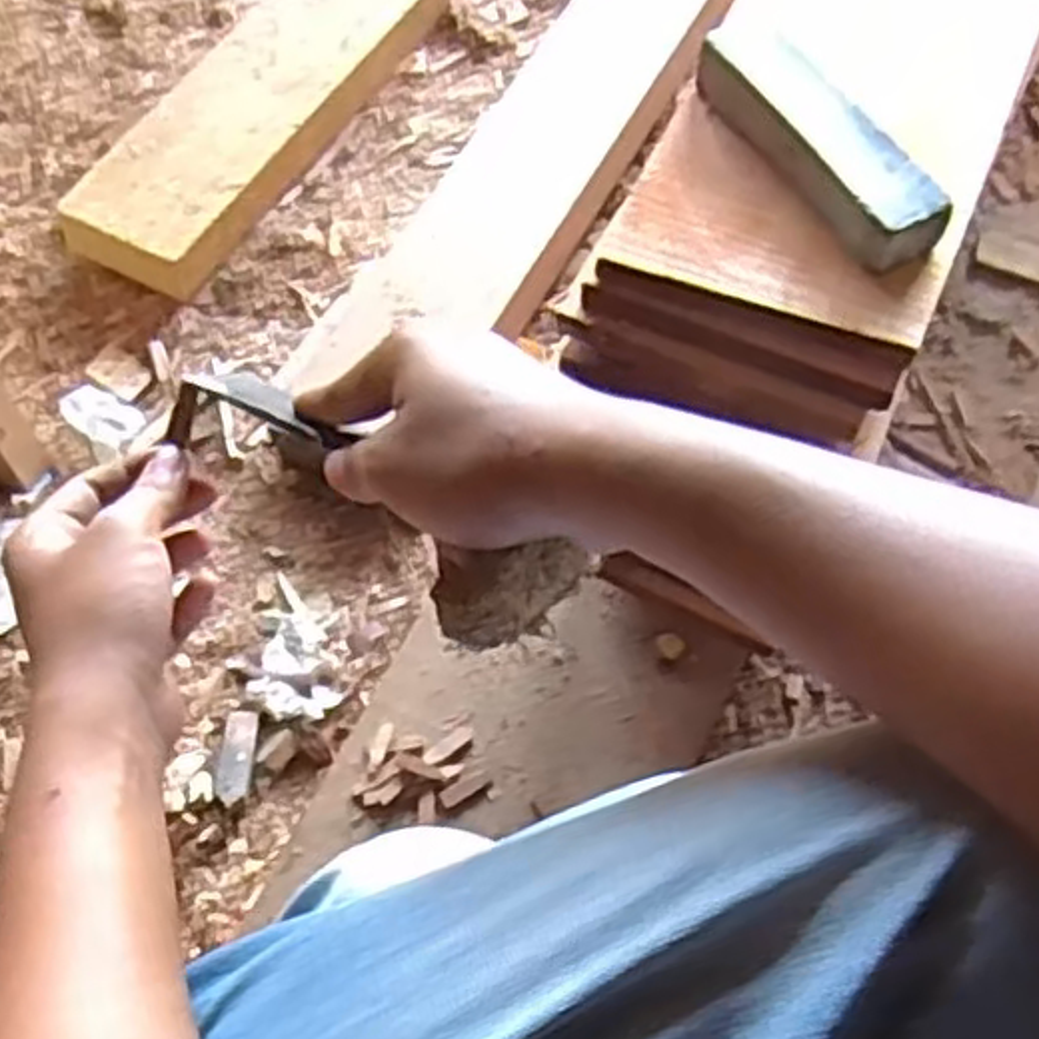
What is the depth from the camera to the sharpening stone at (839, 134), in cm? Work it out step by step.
Edge pixels: (710, 34), (927, 253)
True size parallel to the image plane ≈ 19.3 cm
Size in pixels = √((927 − 710)² + (253 − 34)²) = 308 px
Focal length ≈ 1190 px
Depth = focal length × true size ÷ size in pixels = 1190 × 19.3 ÷ 308 = 74.6 cm
